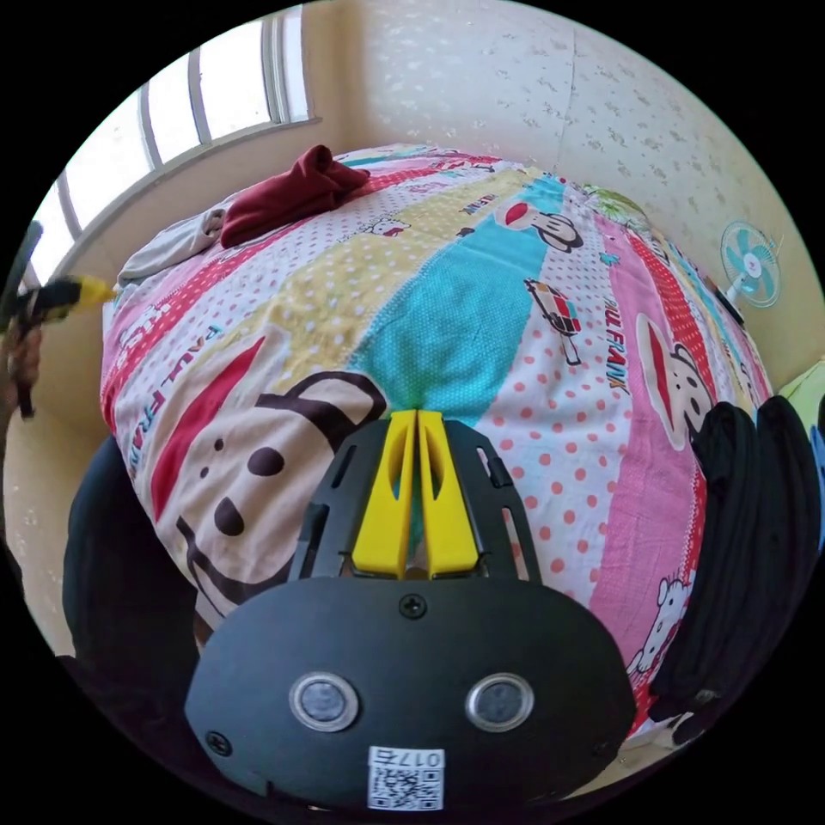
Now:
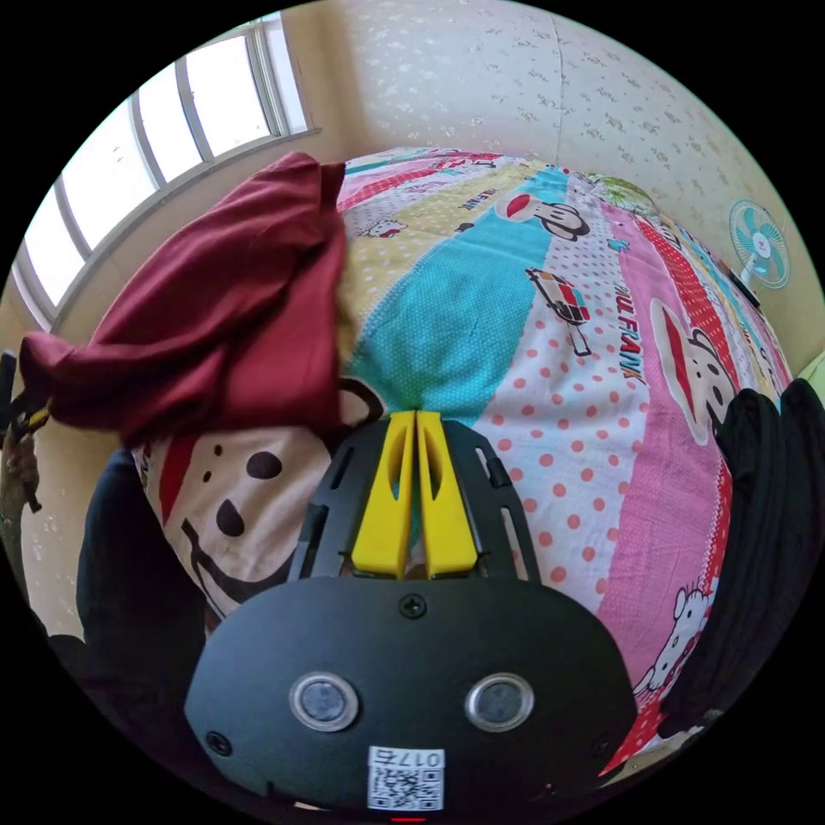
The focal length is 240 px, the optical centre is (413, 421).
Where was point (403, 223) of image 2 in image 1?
[406, 222]
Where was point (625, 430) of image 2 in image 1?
[612, 434]
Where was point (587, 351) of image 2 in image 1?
[577, 360]
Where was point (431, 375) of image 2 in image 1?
[436, 374]
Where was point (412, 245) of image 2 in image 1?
[417, 247]
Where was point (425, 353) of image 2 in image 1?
[431, 353]
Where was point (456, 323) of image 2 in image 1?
[461, 327]
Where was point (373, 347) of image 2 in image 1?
[380, 343]
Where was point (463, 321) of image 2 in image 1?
[467, 326]
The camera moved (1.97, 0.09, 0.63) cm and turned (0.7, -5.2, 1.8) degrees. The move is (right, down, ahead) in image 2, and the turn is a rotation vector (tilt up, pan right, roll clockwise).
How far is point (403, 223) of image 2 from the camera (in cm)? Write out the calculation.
Same point in image 1: (406, 222)
Lens distortion: too large to triangulate
Estimated depth ≈ 27.5 cm
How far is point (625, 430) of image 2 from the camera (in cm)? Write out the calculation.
Same point in image 1: (612, 434)
Lens distortion: too large to triangulate
Estimated depth ≈ 13.1 cm
